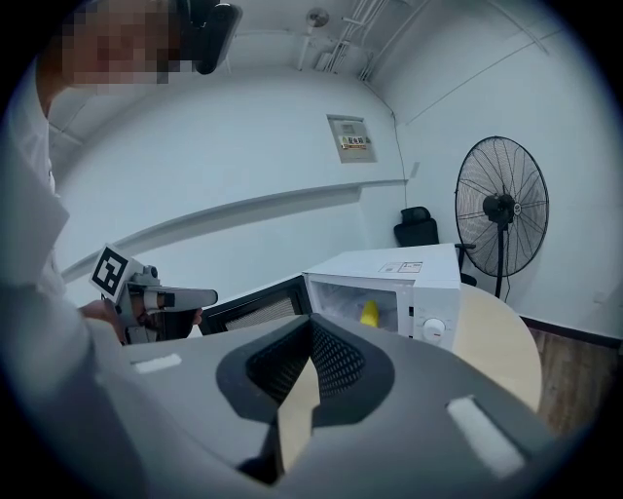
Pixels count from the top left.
- quick q: the black chair at pixel x=417, y=223 under 20 inches from the cam? (Y/N)
- N
- Find the distance between the corn at pixel x=370, y=315 and the camera. Roughly is fine.
- approximately 17 inches
- How far does the black chair at pixel x=417, y=223 sit from the corn at pixel x=370, y=315? Roughly is fine.
- approximately 52 inches
